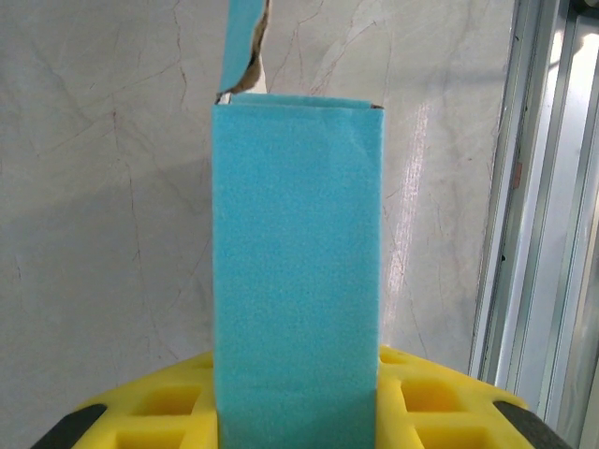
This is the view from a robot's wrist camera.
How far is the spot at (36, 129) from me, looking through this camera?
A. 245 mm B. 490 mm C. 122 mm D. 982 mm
A. 245 mm

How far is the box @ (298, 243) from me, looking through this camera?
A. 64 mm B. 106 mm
A. 64 mm

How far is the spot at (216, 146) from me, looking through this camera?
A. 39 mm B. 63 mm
B. 63 mm

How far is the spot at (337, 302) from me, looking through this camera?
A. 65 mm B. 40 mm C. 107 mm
A. 65 mm

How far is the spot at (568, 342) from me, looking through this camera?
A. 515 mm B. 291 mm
B. 291 mm

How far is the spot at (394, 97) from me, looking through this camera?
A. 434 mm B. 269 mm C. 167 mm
B. 269 mm

